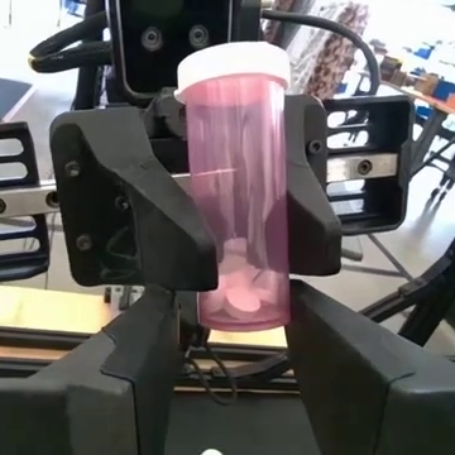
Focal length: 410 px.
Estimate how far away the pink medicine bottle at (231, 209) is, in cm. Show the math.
Actual size ≈ 6.3 cm
Opposite edges: (231, 330), (233, 43)
Apparent size = √((233 − 231)² + (330 − 43)²) = 287 px
Depth = focal length × actual size / apparent size = 410 × 6.3 / 287 = 9.0 cm
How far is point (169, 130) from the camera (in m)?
0.16
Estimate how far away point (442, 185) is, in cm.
401.3
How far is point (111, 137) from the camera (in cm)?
12.6
